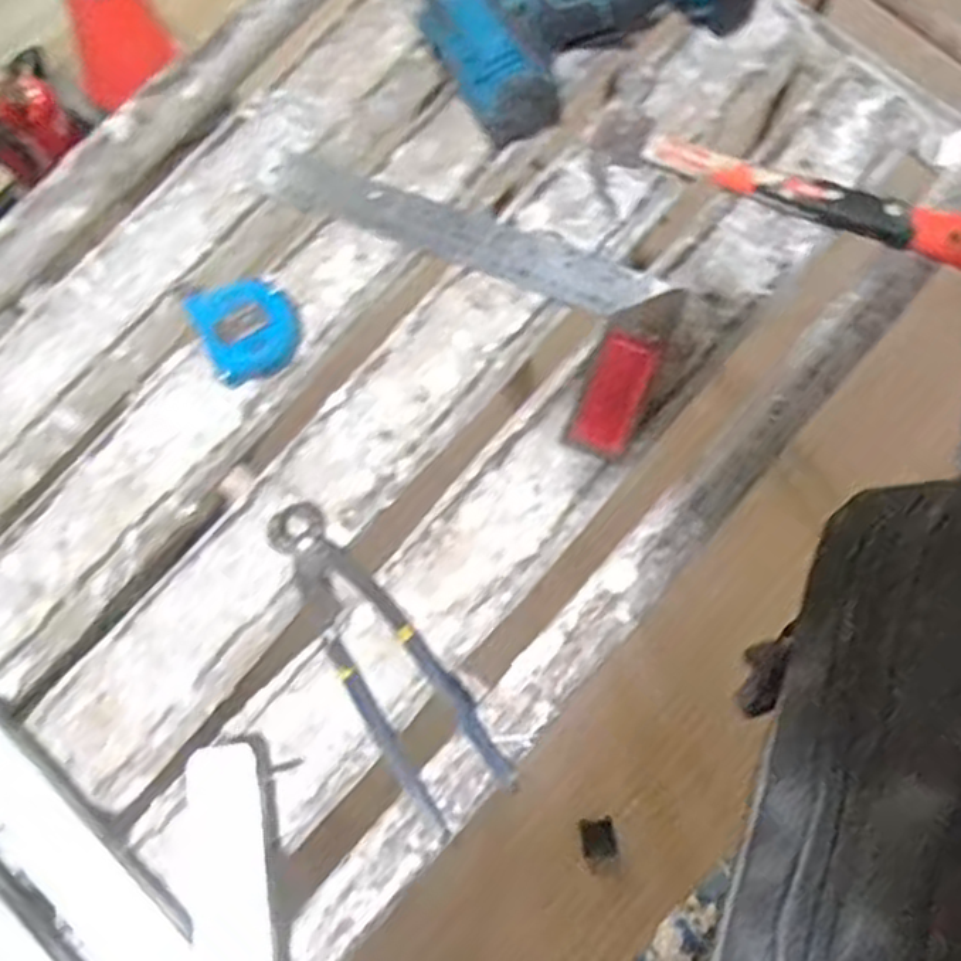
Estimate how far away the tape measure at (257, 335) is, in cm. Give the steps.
Endpoints: (224, 285), (270, 376)
True span ≈ 6.6 cm
Span in pixels = sqrt((270 - 224)^2 + (376 - 285)^2) = 102 px
Focal length ≈ 960 px
Distance from the camera = focal length * true span / span in pixels = 960 * 6.6 / 102 = 62.1 cm
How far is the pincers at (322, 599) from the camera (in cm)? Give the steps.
Endpoints: (269, 523), (451, 836)
True span ≈ 21.9 cm
Span in pixels = sqrt((451 - 269)^2 + (836 - 523)^2) = 362 px
Distance from the camera = focal length * true span / span in pixels = 960 * 21.9 / 362 = 58.1 cm
